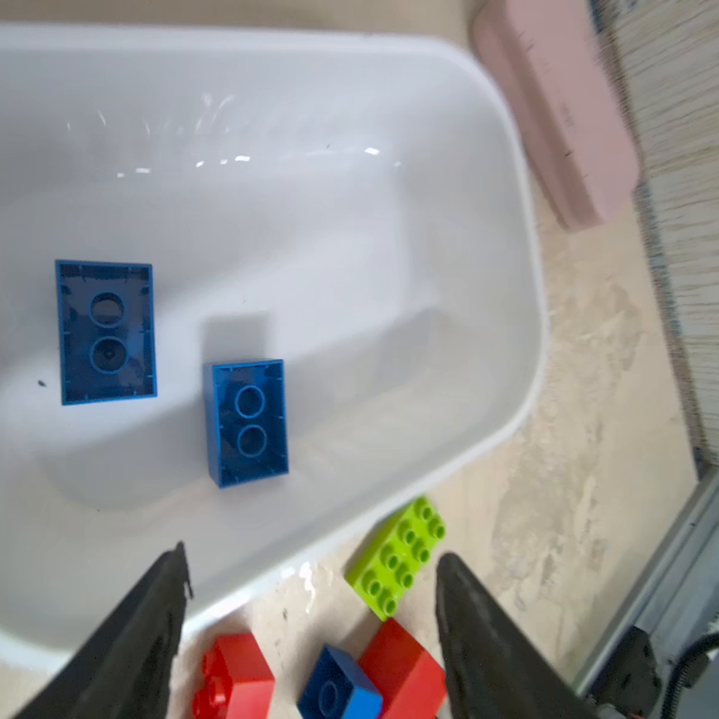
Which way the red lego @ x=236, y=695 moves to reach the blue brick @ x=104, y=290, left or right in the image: left.
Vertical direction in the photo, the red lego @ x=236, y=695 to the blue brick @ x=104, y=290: up.
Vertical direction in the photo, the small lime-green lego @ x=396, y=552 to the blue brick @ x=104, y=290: up.
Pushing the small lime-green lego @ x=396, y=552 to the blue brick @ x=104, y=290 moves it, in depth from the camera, closer
